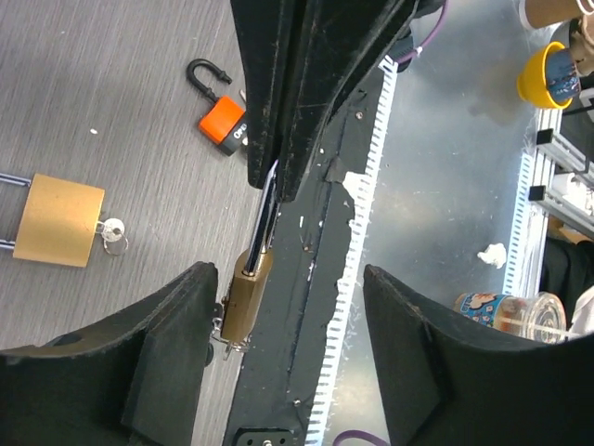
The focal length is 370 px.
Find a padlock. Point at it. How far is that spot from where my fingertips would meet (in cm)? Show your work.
Where the fingertips would meet: at (289, 269), depth ≈ 14.9 cm
Padlock: at (62, 209), depth ≈ 28.1 cm
Forward = object depth - fingertip depth = 28.1 - 14.9 = 13.2 cm
Right of the fingertips ≈ -18.0 cm
Down from the fingertips ≈ -3.0 cm
Total distance = sqrt(forward^2 + right^2 + down^2) = sqrt(13.2^2 + (-18.0)^2 + (-3.0)^2) = 22.5 cm
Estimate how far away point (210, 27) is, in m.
0.36
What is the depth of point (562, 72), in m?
0.59
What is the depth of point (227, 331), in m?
0.13
